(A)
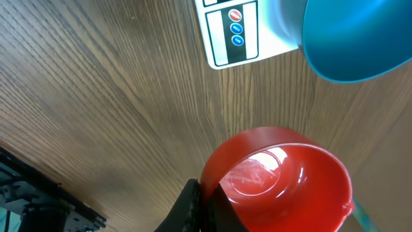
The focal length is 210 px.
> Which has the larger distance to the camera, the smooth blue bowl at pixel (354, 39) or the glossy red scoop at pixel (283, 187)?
smooth blue bowl
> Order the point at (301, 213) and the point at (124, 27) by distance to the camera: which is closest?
point at (301, 213)
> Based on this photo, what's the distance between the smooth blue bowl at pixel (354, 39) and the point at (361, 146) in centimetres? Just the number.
44.8
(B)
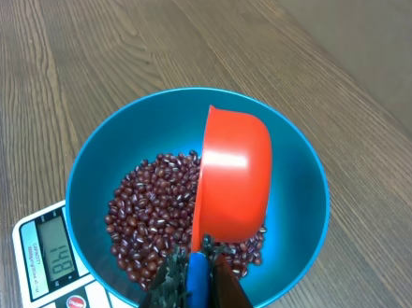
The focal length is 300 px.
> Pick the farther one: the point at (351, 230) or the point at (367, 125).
point at (367, 125)
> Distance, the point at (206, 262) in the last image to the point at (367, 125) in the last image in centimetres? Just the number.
36.0
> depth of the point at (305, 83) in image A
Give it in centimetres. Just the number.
34.4
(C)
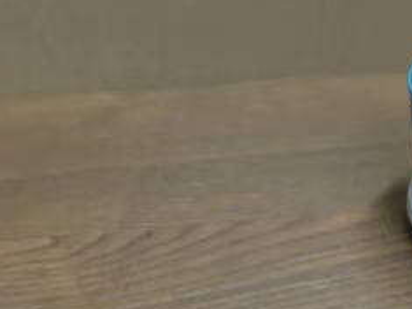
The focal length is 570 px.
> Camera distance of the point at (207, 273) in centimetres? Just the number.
35.8
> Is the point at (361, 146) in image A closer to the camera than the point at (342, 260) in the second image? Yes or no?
no
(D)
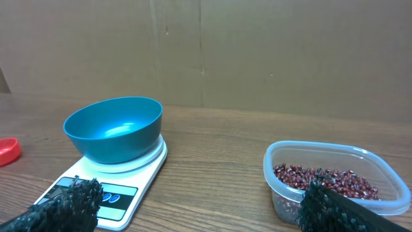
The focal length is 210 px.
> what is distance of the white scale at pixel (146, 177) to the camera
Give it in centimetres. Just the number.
34.3
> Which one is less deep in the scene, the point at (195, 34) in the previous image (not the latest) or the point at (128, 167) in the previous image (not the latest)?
point at (128, 167) in the previous image (not the latest)
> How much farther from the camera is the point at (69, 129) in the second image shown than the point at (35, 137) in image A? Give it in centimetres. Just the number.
5.4
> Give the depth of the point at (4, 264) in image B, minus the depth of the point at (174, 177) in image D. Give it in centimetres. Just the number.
-11.8
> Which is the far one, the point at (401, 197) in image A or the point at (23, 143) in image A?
point at (401, 197) in image A
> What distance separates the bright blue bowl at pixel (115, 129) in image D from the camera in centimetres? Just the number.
44.2
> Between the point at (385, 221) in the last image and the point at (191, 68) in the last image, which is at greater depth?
point at (191, 68) in the last image
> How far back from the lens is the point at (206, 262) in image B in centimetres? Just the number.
8.3
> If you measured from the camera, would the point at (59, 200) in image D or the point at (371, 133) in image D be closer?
point at (59, 200) in image D
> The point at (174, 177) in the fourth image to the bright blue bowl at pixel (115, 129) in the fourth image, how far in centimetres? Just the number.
17.2
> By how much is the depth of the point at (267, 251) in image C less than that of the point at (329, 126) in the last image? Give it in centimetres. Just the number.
14.9
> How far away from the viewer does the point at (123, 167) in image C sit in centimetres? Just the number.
47.7
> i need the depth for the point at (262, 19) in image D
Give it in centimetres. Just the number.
51.1
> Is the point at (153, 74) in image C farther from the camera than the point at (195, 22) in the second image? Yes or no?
yes
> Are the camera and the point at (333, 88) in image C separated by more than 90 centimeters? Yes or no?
no
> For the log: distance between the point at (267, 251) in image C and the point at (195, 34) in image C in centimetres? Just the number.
29.7
